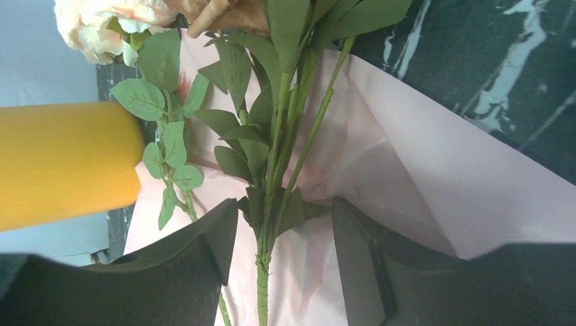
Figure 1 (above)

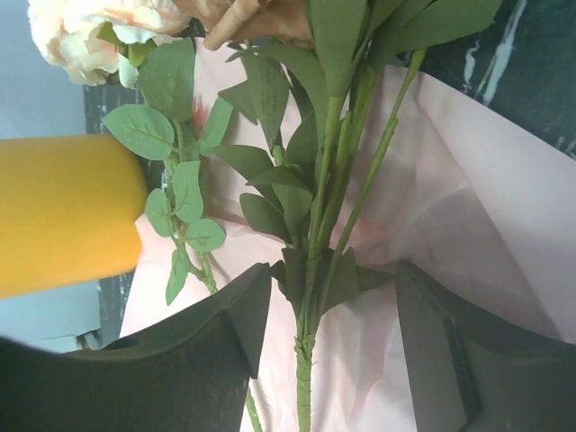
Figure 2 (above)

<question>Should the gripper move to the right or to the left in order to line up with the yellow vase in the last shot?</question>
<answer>left</answer>
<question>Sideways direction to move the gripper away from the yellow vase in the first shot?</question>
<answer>right</answer>
